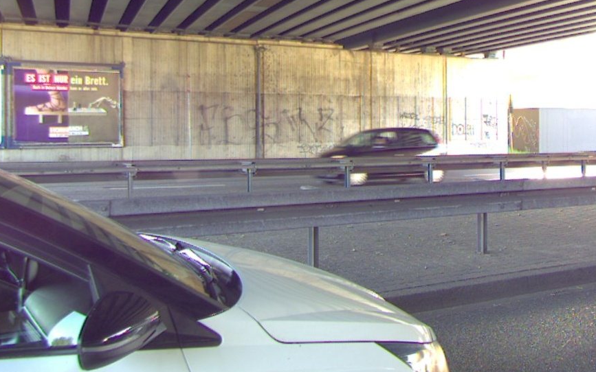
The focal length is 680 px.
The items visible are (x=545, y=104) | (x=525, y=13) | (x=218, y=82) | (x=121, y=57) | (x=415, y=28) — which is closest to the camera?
(x=525, y=13)

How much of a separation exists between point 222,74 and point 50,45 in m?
6.36

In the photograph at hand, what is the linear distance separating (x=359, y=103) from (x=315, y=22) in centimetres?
402

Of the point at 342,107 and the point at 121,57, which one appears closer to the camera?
the point at 121,57

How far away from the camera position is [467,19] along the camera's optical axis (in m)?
24.9

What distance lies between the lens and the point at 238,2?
920 inches

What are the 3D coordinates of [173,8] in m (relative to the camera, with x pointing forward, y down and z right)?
(22.60, -5.74, -4.16)

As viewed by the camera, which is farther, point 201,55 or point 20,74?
point 201,55

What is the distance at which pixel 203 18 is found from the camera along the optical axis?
967 inches

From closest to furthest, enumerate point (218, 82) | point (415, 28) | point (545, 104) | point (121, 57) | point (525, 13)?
1. point (525, 13)
2. point (121, 57)
3. point (218, 82)
4. point (415, 28)
5. point (545, 104)

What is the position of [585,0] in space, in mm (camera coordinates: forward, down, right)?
(20587, -5654, 9125)

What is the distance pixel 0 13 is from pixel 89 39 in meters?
2.97

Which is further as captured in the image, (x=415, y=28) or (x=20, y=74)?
(x=415, y=28)

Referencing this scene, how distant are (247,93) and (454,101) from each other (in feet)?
35.5

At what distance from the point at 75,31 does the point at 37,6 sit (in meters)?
1.99

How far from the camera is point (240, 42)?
27.0 meters

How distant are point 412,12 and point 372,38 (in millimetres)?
3811

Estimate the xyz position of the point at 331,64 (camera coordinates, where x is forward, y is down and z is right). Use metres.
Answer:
(28.97, -5.07, 1.46)

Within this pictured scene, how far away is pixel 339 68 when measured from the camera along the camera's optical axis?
1147 inches

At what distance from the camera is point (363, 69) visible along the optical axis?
29.8 m

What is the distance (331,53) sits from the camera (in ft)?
94.9

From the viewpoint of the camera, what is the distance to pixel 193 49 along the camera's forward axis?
85.8 ft

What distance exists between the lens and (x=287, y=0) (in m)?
20.9
